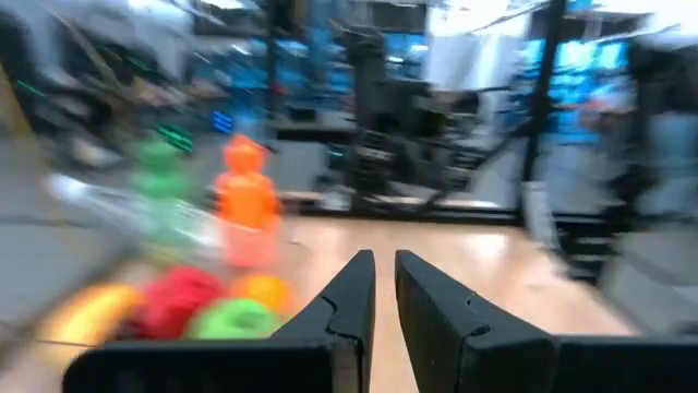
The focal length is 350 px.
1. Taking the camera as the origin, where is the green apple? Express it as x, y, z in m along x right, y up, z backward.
(-0.099, -0.103, -0.306)
